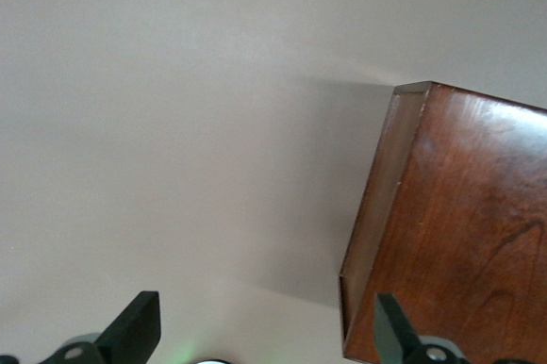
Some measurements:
1. Tell me the gap between the fingertips and the box located at (474, 235).
12.7 inches, roughly.
